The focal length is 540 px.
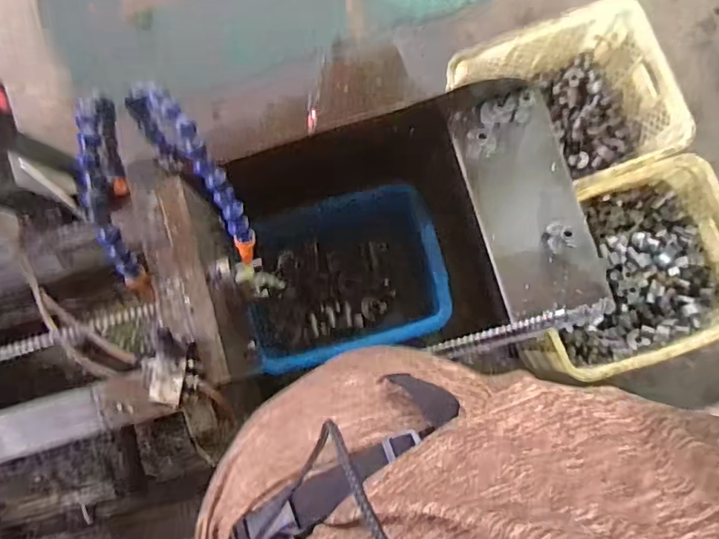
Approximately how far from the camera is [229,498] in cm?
42.4

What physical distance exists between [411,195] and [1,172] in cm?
61.3

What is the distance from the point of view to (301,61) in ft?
5.296

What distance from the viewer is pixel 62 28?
172.4 centimetres

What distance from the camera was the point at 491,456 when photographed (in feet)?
1.054

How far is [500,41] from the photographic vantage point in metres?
1.134

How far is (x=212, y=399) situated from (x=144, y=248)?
20.2cm

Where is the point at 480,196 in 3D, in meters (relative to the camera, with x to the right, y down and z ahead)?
(0.179, -0.108, 0.818)

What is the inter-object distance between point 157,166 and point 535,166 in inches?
21.19

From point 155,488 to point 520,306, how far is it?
2.023 feet

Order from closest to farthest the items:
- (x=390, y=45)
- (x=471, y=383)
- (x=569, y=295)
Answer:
1. (x=471, y=383)
2. (x=569, y=295)
3. (x=390, y=45)

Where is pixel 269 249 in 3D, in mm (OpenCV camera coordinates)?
(-149, -33, 899)

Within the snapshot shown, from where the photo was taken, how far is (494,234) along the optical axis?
812 millimetres

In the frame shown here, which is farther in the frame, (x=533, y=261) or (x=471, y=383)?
(x=533, y=261)

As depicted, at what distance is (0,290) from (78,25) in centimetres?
130.1

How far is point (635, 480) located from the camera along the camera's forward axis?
0.289 m

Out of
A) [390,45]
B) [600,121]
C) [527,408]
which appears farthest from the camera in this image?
[390,45]

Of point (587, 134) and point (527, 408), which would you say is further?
point (587, 134)

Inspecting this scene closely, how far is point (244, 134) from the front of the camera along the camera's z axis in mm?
1603

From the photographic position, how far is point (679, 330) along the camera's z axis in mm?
1104

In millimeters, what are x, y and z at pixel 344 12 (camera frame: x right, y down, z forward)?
(-45, -745, 1593)

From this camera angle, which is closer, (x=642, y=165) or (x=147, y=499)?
(x=147, y=499)

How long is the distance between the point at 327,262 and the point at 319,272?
0.90 inches
